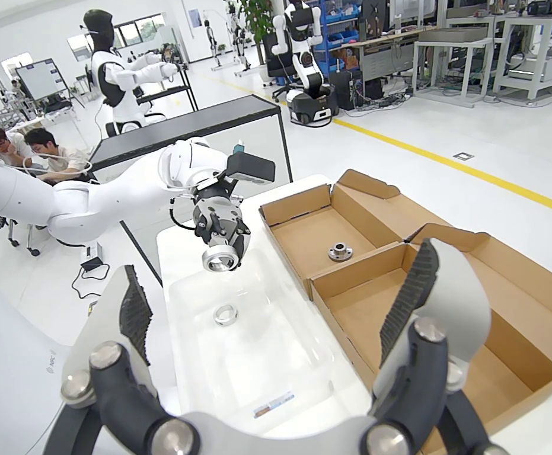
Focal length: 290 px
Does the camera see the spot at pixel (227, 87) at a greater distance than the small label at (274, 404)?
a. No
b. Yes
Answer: b
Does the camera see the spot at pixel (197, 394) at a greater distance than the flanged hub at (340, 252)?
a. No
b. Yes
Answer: a
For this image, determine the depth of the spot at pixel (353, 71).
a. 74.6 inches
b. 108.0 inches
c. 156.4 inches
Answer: c
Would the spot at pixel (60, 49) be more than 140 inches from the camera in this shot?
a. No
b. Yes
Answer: b
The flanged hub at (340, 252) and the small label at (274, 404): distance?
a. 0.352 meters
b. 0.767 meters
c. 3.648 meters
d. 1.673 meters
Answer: a
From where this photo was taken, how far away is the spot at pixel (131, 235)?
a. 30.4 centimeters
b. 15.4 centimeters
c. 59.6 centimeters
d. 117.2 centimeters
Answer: d
